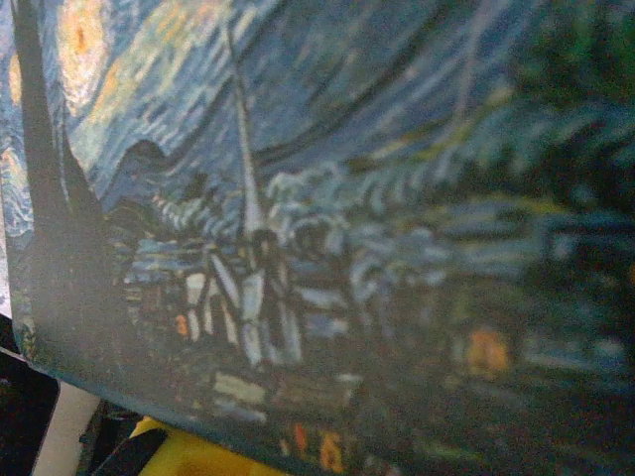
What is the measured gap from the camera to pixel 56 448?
132 mm

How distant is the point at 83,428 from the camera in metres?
0.144

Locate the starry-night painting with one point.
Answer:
[327,228]
